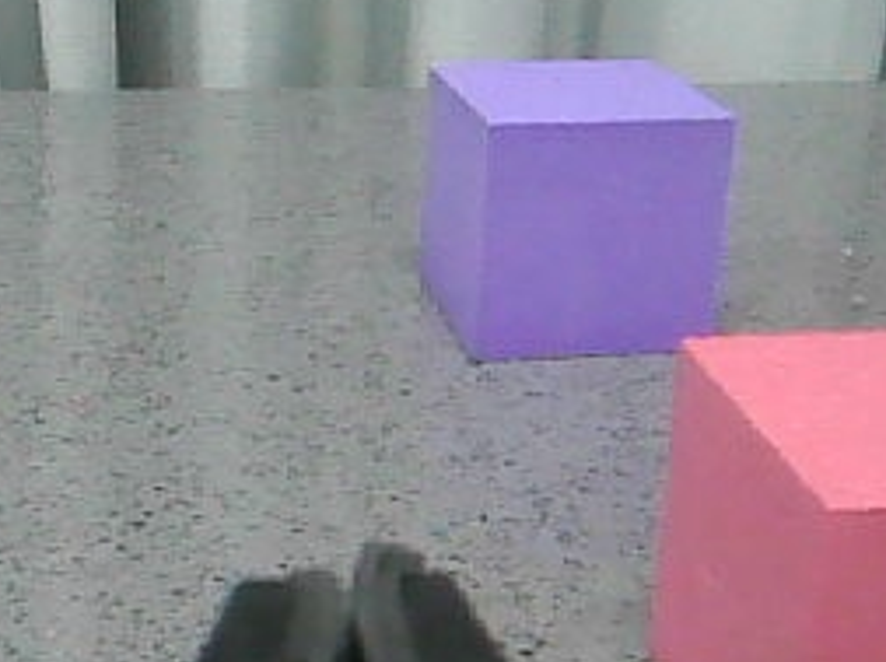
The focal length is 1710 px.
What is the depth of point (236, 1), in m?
0.654
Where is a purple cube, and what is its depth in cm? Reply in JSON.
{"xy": [572, 201], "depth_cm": 40.1}
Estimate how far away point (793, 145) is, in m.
0.599
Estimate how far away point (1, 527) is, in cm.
33.2
